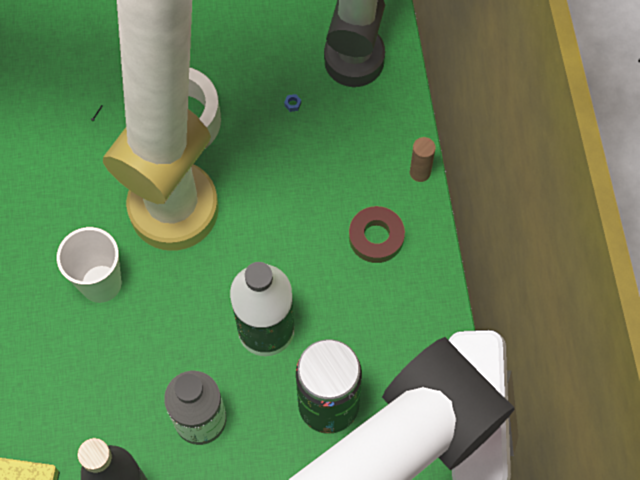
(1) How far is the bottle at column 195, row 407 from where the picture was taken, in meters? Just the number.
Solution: 1.4
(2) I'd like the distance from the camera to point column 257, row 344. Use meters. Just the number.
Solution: 1.5
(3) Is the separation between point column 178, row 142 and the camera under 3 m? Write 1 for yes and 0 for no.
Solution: 1
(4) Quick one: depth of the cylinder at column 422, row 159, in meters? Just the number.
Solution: 1.5
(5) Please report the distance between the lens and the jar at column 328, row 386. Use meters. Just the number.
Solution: 1.3
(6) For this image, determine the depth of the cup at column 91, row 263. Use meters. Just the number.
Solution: 1.5
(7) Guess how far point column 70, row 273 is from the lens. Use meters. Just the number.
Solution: 1.5
